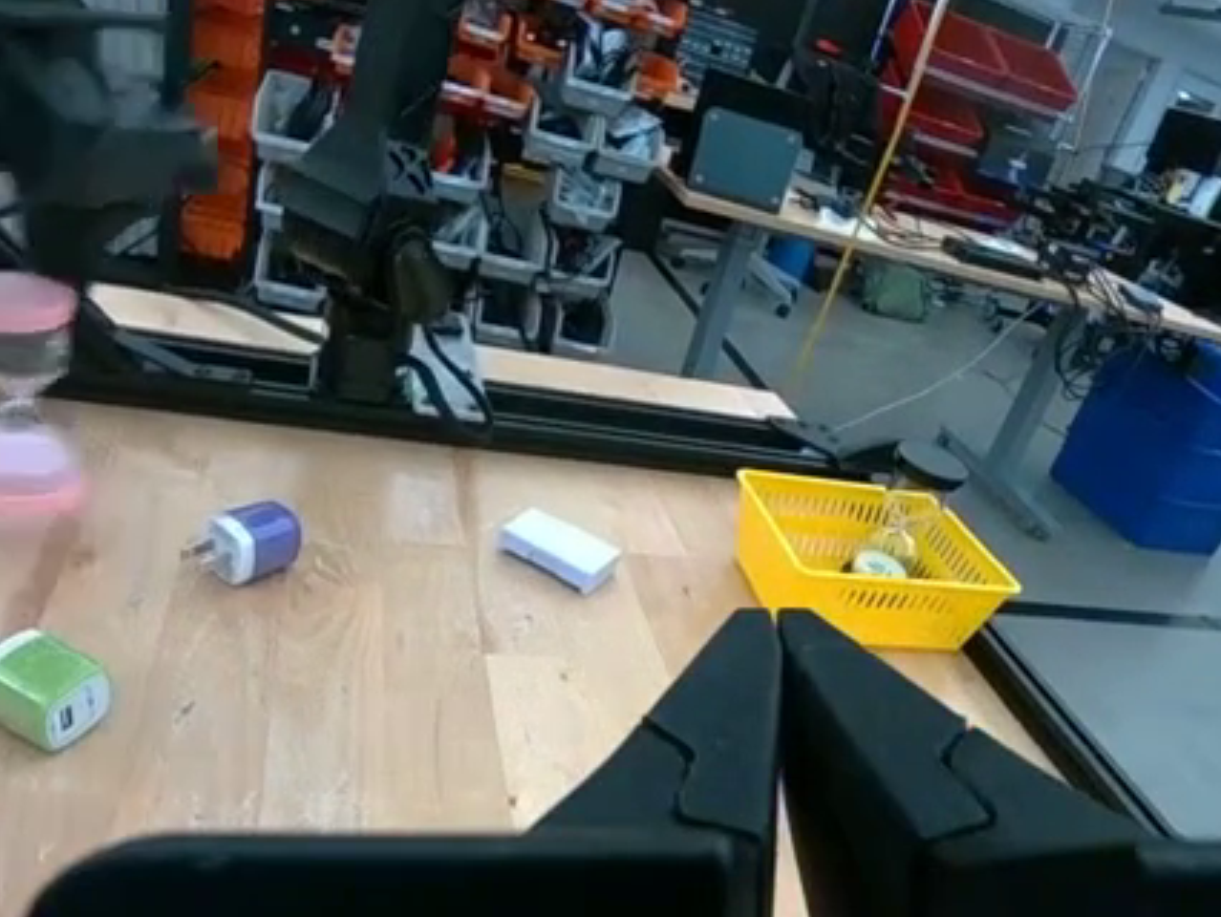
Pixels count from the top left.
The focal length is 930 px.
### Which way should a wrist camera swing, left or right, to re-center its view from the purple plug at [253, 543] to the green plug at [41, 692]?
left

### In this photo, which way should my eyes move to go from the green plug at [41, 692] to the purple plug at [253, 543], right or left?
right

